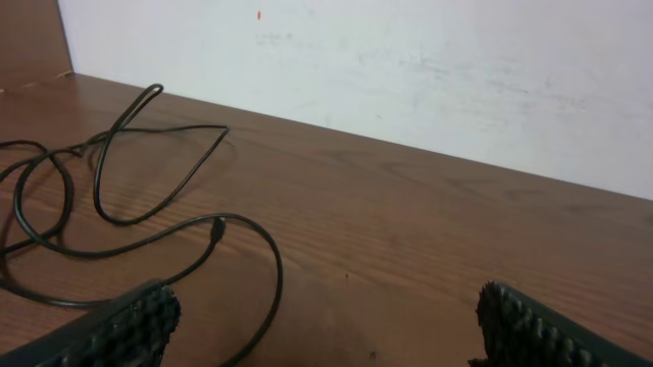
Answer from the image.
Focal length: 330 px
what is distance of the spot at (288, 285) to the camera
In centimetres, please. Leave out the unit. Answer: 30.0
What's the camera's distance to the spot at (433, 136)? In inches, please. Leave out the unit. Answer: 23.7
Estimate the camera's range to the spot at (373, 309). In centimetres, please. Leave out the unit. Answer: 29.6
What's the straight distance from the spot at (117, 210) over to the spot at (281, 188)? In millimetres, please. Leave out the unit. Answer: 181
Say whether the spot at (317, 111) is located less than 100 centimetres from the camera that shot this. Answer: Yep
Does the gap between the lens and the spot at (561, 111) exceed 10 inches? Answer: Yep
